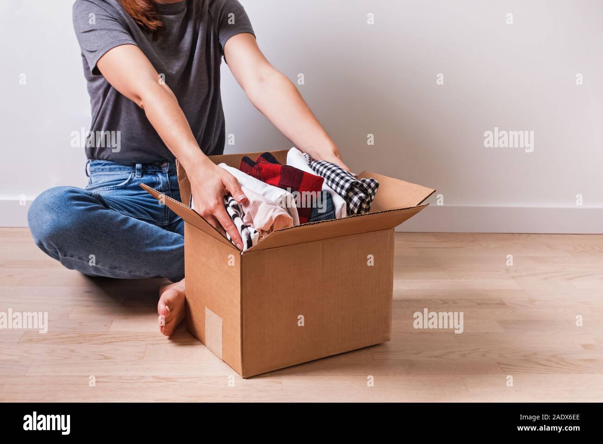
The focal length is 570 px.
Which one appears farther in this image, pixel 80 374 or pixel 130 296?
pixel 130 296

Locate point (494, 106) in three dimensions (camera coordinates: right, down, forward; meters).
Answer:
(0.61, -0.36, 1.78)

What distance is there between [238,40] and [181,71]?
0.16 metres

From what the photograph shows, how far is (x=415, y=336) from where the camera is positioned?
115 centimetres

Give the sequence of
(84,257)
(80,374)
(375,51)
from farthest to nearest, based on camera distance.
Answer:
(375,51) > (84,257) > (80,374)

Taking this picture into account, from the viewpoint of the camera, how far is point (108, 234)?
1145 mm

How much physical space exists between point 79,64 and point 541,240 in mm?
1513

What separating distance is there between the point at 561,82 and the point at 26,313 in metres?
1.63

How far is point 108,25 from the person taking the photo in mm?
1193

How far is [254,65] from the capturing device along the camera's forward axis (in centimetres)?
135

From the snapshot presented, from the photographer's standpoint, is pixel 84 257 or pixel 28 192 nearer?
pixel 84 257

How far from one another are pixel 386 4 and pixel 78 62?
0.93m

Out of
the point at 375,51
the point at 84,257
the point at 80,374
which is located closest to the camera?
the point at 80,374

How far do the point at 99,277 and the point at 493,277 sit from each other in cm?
100

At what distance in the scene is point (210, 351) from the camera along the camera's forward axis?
1058 mm

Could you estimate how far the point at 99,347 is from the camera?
3.51ft

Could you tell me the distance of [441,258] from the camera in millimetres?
1600

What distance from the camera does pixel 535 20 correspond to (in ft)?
5.65

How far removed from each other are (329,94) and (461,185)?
0.52 meters

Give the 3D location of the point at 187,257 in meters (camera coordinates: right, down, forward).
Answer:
(-0.22, 0.07, 1.09)

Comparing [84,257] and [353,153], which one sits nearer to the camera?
[84,257]

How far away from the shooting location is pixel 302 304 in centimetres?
98

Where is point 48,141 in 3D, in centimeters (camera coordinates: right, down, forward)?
(-78, -25, 175)
